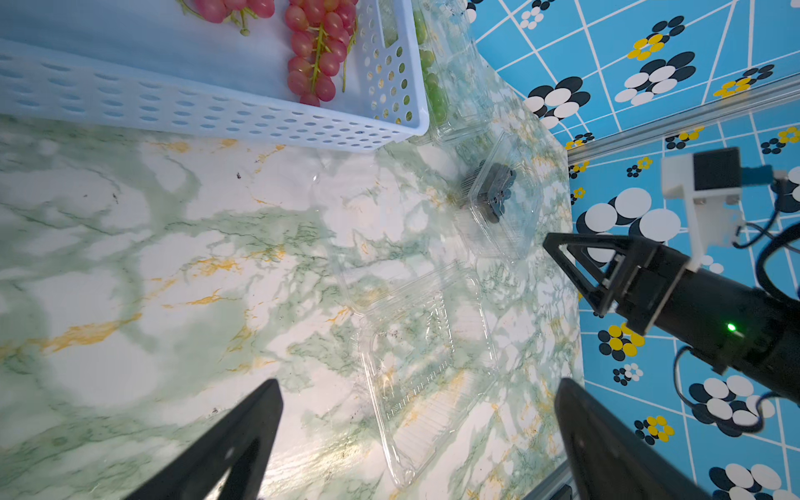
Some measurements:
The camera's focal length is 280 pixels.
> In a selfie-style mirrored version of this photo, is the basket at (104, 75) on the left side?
no
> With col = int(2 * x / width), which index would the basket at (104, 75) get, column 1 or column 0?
column 0
